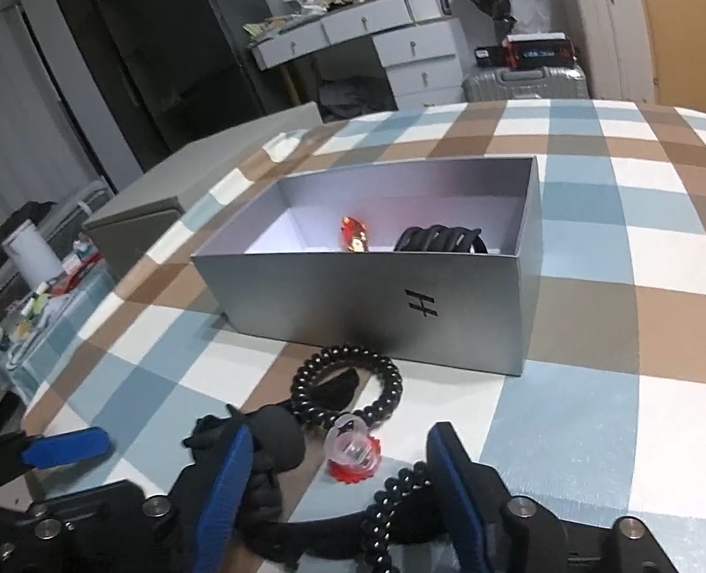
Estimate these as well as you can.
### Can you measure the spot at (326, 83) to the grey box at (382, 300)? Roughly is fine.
I'd say 2101 mm.

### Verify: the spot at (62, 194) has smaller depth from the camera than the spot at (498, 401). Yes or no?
no

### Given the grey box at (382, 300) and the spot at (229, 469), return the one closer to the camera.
Closer: the spot at (229, 469)

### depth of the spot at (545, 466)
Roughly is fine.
Looks like 124 mm.

